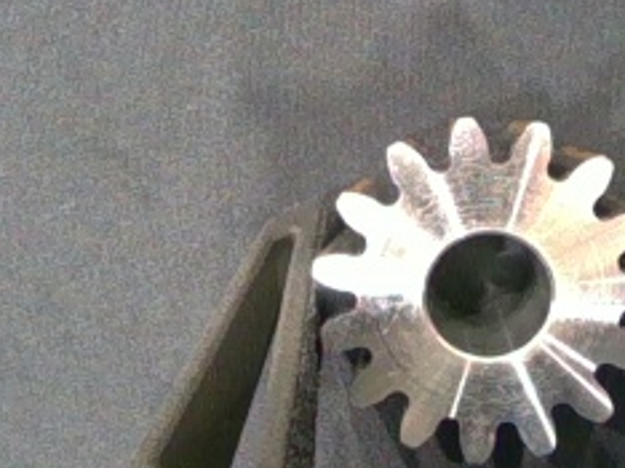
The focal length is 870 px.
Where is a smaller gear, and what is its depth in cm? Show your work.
Position in the image: (487, 287)
Edges: (463, 118), (510, 425)
Size in pixels = √((510 - 463)² + (425 - 118)²) = 311 px
Physical size ≈ 3.8 cm
Depth = focal length · physical size / size in pixels = 870 · 3.8 / 311 = 10.6 cm
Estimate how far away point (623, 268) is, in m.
0.110
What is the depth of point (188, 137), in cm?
12.6
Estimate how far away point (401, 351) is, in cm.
10.7
